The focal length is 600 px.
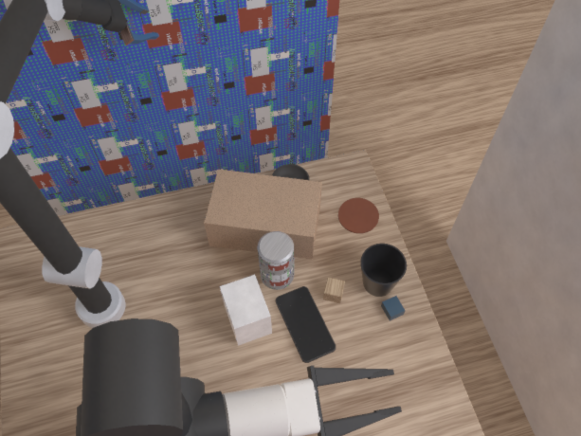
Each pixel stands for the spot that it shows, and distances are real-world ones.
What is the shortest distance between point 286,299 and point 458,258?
0.884m

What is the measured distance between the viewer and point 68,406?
1051mm

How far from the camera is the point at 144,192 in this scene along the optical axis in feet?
5.640

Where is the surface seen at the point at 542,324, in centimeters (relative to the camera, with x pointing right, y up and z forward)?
(61.3, -25.9, 142.3)

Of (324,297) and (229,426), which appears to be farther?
(324,297)

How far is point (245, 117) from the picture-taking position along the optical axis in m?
1.557

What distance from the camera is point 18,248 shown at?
3.978 ft

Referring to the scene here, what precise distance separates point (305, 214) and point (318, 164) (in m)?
0.212

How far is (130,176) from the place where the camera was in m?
1.642

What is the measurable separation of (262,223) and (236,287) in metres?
0.137

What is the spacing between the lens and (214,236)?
1.173 m

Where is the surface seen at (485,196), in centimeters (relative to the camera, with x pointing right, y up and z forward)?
(52.1, 5.7, 156.8)

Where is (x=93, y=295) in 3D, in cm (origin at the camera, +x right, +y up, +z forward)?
(-34.1, -13.4, 104.3)

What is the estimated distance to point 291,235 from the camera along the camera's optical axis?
1.124 m

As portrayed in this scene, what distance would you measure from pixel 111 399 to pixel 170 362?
0.221ft

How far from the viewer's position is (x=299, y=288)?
115.4 centimetres

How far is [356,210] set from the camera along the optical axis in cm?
124.9

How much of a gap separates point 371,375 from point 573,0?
771mm

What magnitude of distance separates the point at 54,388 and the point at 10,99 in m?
0.639
